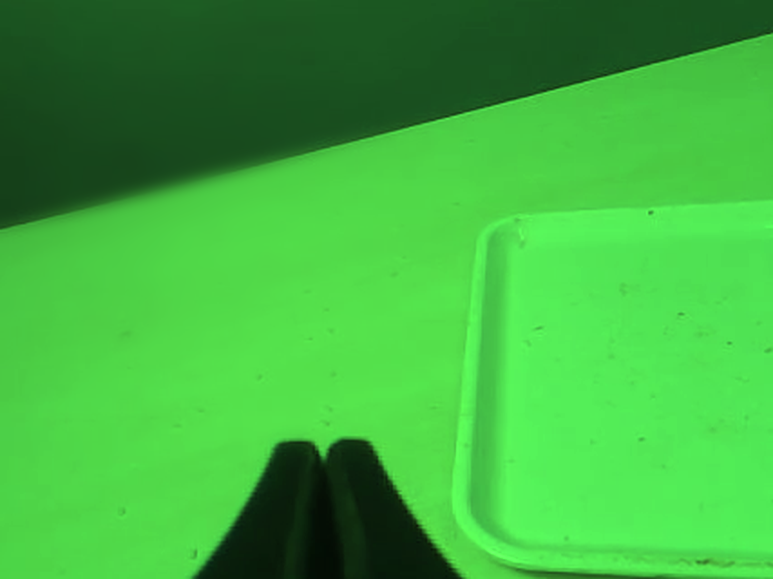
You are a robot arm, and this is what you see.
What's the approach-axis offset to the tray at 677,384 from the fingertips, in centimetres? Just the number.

26.2

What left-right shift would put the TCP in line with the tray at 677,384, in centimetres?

right by 16.5

